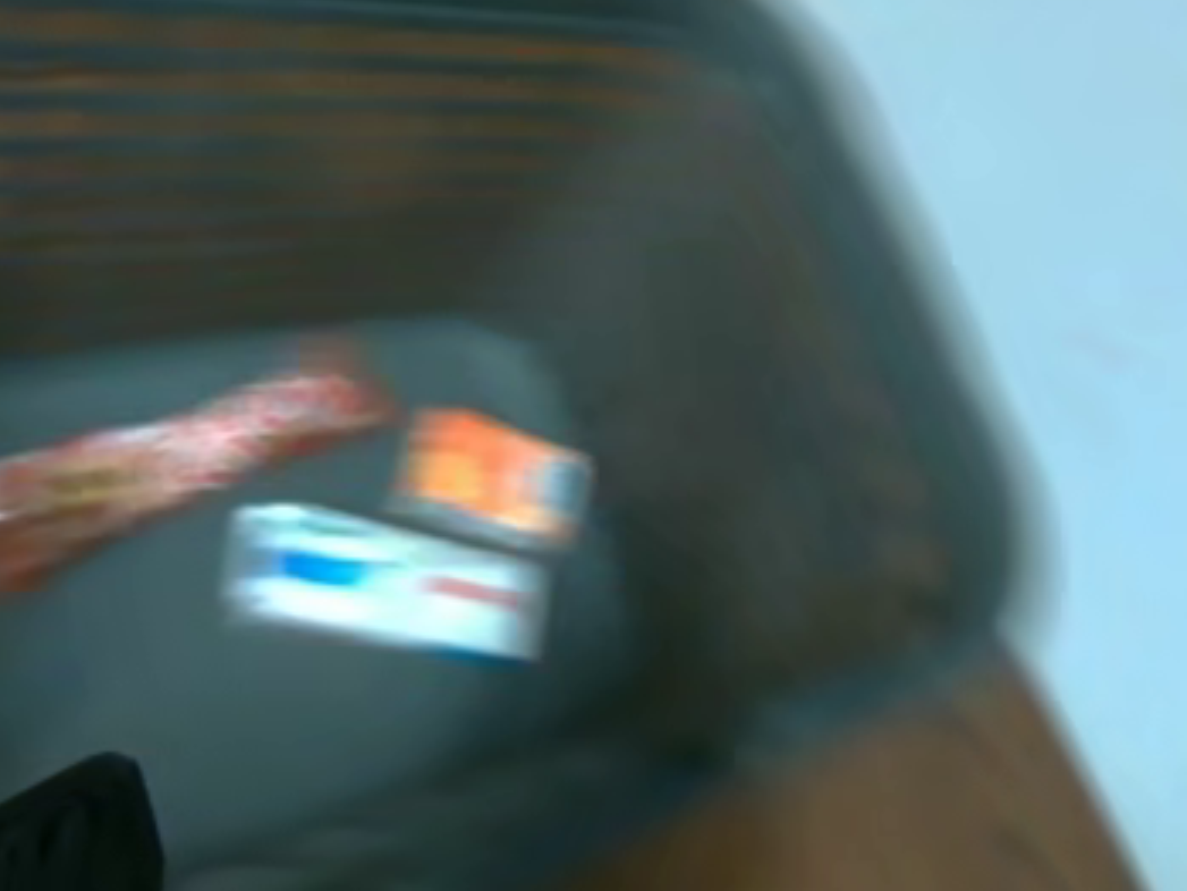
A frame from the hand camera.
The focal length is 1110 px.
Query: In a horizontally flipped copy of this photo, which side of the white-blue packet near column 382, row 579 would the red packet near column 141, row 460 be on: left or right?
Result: Right
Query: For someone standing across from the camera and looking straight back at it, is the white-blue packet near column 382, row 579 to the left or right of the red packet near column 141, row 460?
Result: Left
